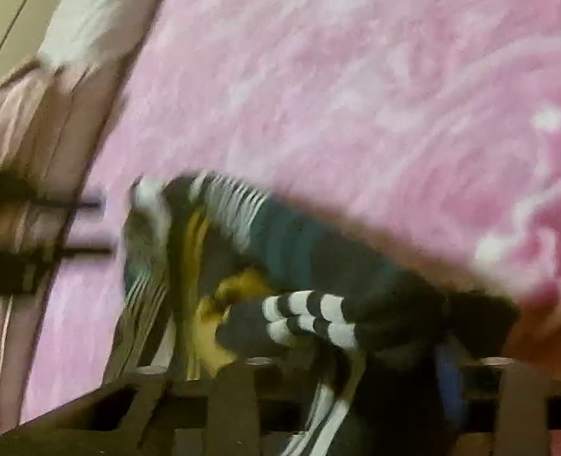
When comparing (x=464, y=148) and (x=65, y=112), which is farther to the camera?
(x=65, y=112)

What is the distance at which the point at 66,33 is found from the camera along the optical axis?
0.692m

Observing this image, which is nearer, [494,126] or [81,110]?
[494,126]

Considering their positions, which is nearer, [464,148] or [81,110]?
[464,148]

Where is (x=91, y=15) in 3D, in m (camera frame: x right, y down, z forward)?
(-0.328, -0.341, 0.694)

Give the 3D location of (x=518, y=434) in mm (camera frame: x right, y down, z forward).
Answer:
(35, 32, 61)

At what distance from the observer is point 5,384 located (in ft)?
2.236

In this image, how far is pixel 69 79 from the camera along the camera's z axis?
676 mm

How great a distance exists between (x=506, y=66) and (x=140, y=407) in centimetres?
20.0

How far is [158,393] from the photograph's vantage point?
0.082 meters

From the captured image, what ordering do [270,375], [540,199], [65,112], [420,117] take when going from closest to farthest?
[270,375] → [540,199] → [420,117] → [65,112]

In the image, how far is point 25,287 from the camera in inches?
10.05

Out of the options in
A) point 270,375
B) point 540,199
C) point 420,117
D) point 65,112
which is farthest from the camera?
point 65,112

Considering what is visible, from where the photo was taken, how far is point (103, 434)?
66 mm

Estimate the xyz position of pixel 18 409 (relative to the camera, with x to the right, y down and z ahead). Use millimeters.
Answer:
(-471, 310, 701)

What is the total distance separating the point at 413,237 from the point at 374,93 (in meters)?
0.092

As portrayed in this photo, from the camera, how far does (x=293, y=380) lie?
0.093 metres

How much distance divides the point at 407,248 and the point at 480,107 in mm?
73

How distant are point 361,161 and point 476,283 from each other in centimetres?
9.6

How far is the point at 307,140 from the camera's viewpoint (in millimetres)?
286

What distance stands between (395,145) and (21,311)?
686 millimetres

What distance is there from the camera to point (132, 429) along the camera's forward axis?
0.228 feet

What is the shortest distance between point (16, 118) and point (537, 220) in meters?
0.685
